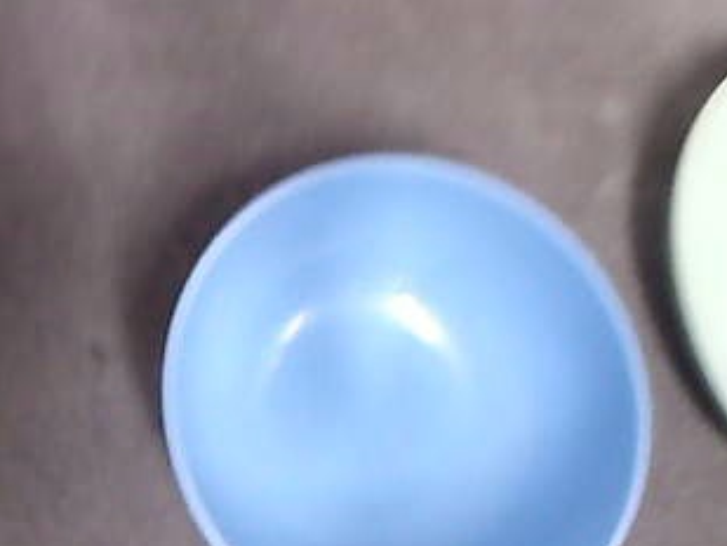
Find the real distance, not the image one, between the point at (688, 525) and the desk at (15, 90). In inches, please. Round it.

10 in

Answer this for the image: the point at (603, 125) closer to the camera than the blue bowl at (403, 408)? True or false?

false

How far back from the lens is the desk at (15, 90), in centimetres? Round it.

33 cm

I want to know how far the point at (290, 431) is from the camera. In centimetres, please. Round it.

32 cm

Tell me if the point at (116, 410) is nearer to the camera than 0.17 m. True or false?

false

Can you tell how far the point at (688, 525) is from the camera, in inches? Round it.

14 in

